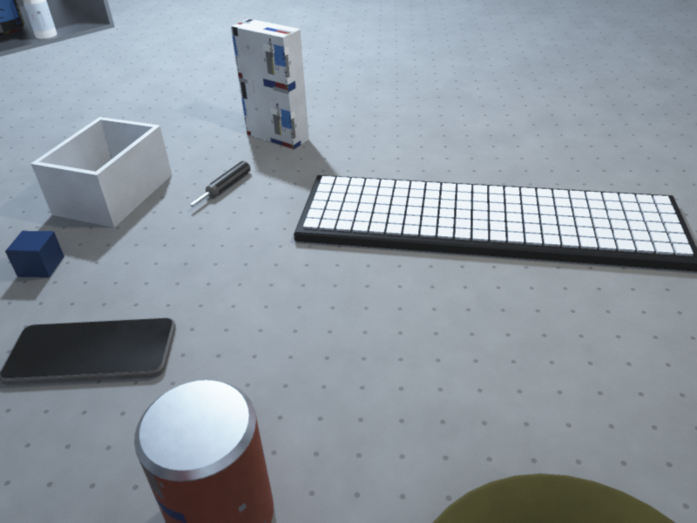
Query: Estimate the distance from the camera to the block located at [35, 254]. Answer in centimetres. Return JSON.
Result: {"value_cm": 64.3}
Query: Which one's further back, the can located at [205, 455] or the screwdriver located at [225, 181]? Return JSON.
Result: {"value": "screwdriver"}
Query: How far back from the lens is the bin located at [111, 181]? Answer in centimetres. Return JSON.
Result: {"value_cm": 71.6}
